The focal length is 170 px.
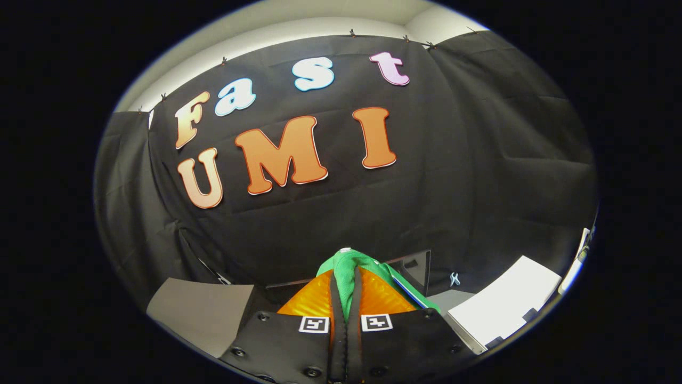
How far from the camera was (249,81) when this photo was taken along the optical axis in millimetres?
612

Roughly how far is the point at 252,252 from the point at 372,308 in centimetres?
94.5

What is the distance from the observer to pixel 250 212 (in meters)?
0.747

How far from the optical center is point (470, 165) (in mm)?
776

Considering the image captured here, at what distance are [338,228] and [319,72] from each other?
902 millimetres

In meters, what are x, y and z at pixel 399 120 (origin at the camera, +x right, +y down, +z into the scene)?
(0.258, -0.426, 0.724)

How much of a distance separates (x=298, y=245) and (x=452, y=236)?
33.94 inches

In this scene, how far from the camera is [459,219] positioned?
0.843 meters

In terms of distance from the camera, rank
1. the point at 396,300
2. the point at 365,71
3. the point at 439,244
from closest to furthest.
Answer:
the point at 396,300
the point at 365,71
the point at 439,244

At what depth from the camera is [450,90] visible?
2.239ft

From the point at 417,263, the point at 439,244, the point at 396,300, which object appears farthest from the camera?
the point at 439,244

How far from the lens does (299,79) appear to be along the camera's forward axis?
0.643 m

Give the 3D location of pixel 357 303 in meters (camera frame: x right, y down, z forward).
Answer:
(0.007, 0.066, 0.080)

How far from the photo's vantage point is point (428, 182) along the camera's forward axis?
797mm

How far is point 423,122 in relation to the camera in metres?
0.732

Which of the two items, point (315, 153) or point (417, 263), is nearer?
point (417, 263)

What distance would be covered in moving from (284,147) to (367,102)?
0.452m

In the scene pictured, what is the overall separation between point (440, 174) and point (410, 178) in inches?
7.00

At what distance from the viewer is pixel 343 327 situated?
0.199ft

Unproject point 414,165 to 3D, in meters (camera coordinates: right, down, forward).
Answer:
(0.333, -0.183, 0.774)

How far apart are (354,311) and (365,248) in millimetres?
805

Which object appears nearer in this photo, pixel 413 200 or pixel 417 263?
pixel 417 263

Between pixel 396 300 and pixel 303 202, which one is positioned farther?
pixel 303 202
